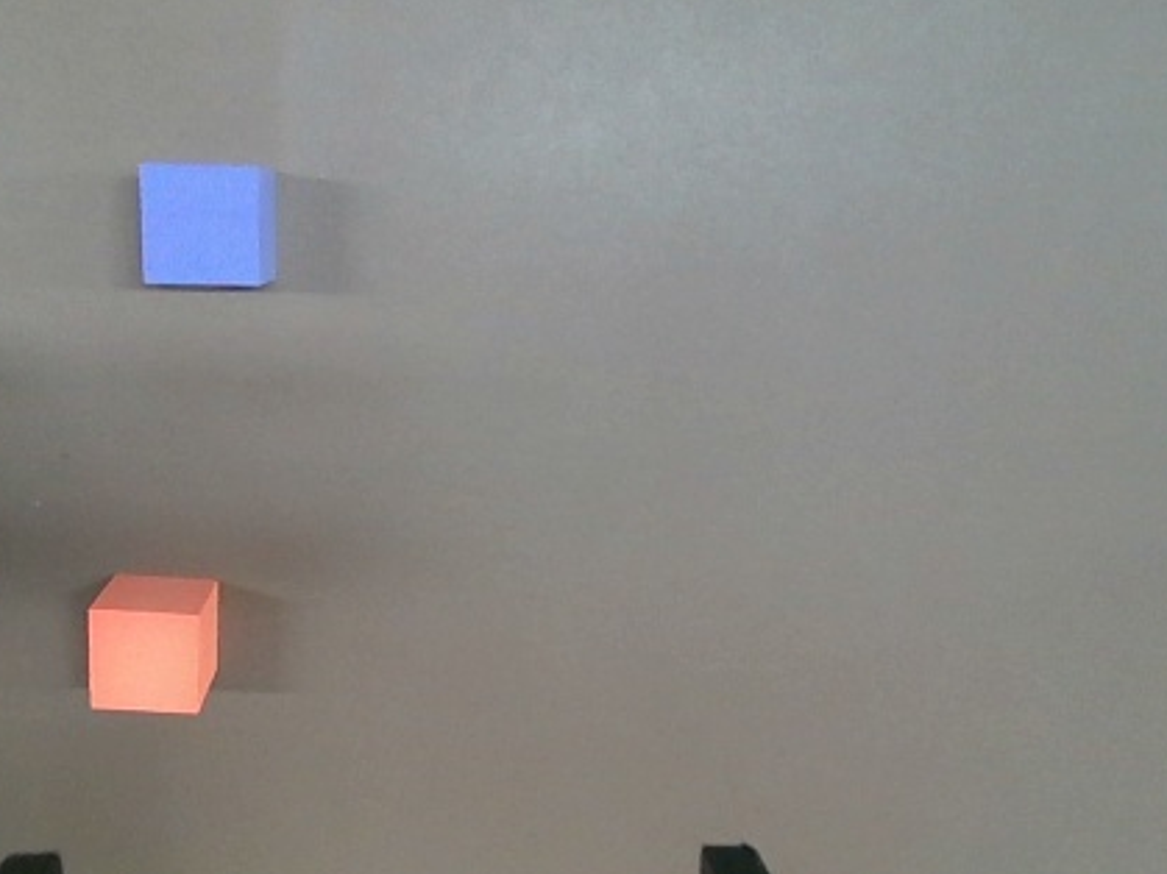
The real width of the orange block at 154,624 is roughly 69 millimeters.
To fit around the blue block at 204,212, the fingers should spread 66 millimeters.
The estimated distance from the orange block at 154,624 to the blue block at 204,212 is 228 millimeters.
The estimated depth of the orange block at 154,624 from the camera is 603 millimeters.
